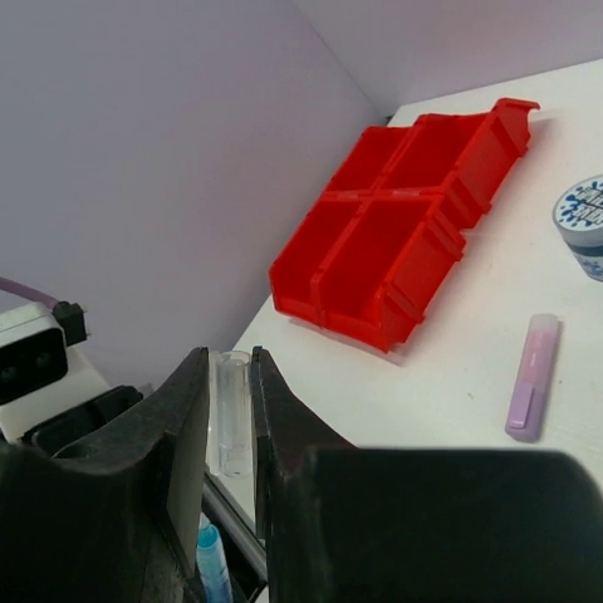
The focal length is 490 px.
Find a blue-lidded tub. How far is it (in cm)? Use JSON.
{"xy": [597, 214], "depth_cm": 39.3}
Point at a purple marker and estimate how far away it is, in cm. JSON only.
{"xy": [528, 407], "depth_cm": 40.0}
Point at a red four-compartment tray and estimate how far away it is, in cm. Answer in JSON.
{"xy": [368, 258], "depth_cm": 63.4}
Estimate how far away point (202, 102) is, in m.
0.78
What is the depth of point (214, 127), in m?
0.80
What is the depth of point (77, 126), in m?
0.70
